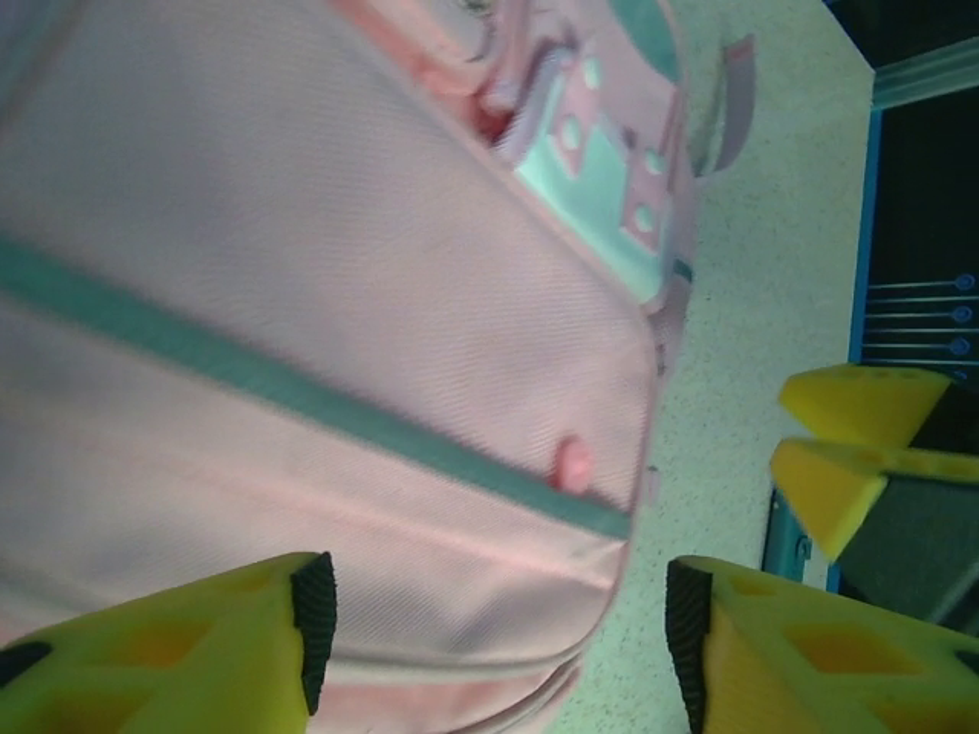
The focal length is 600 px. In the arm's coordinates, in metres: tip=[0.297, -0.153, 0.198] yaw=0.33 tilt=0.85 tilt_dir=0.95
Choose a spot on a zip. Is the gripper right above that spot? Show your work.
Zip: pixel (49, 286)
Where the gripper would land: (308, 503)
Error right in the image ≈ -0.050 m
Error up in the image ≈ 0.048 m
Image right, in the arm's axes = (cos(yaw), sin(yaw)) = (cos(0.33), sin(0.33)) = (0.946, 0.324)
Image up, in the arm's axes = (-sin(yaw), cos(yaw)) = (-0.324, 0.946)
Move = error right × image right + error up × image up = -0.050 × (0.946, 0.324) + 0.048 × (-0.324, 0.946) = (-0.063, 0.029) m
Goal = tip + move = (0.297, -0.153) + (-0.063, 0.029) = (0.234, -0.124) m
Length of the move = √((-0.063)² + 0.029²) = 0.069 m
Lined up (within 0.02 m)? 0.069 ≥ 0.02, so no
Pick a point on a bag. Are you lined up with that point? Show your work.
Bag: pixel (344, 274)
Where the gripper would land: (308, 503)
Error right in the image ≈ 0.014 m
Error up in the image ≈ 0.056 m
Image right, in the arm's axes = (cos(yaw), sin(yaw)) = (cos(0.33), sin(0.33)) = (0.946, 0.324)
Image up, in the arm's axes = (-sin(yaw), cos(yaw)) = (-0.324, 0.946)
Move = error right × image right + error up × image up = 0.014 × (0.946, 0.324) + 0.056 × (-0.324, 0.946) = (-0.005, 0.058) m
Goal = tip + move = (0.297, -0.153) + (-0.005, 0.058) = (0.292, -0.095) m
Length of the move = √((-0.005)² + 0.058²) = 0.058 m
Lined up (within 0.02 m)? 0.058 ≥ 0.02, so no
